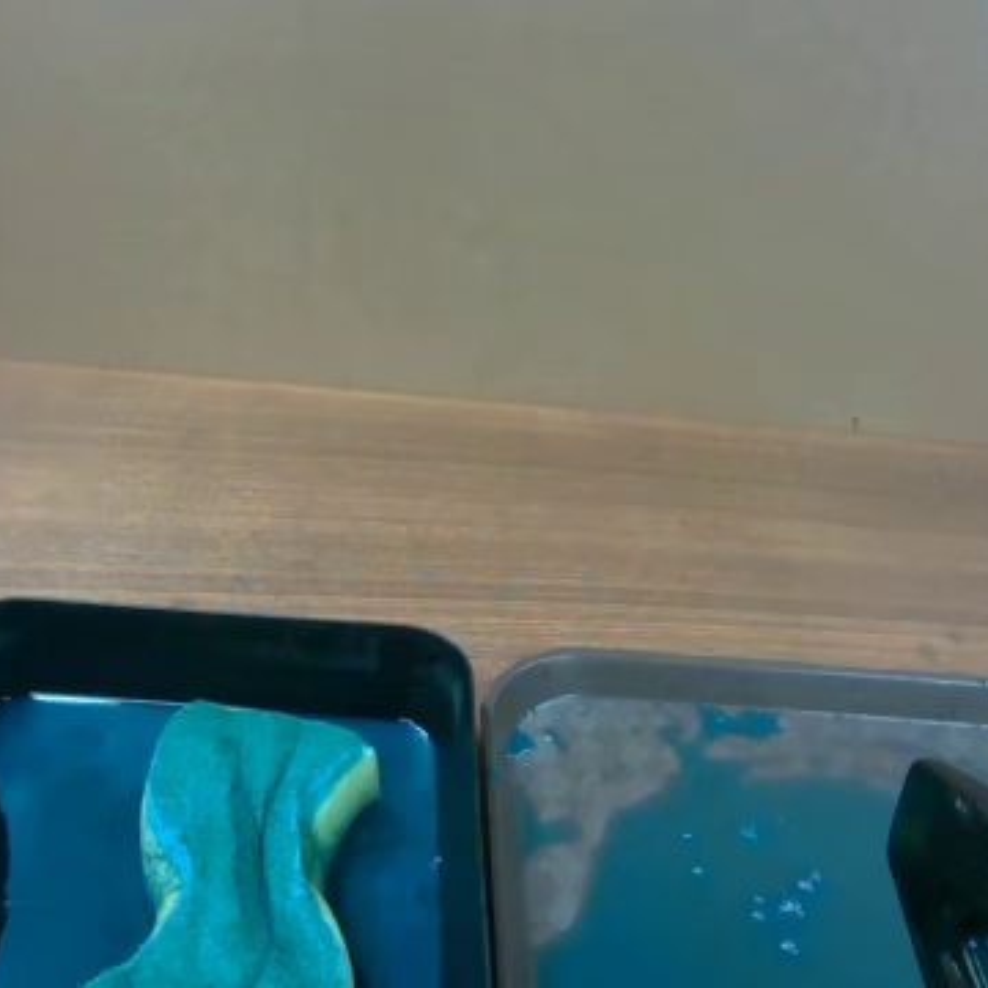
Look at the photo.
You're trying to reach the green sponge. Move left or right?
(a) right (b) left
(b)
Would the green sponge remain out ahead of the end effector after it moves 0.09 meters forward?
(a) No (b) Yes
(b)
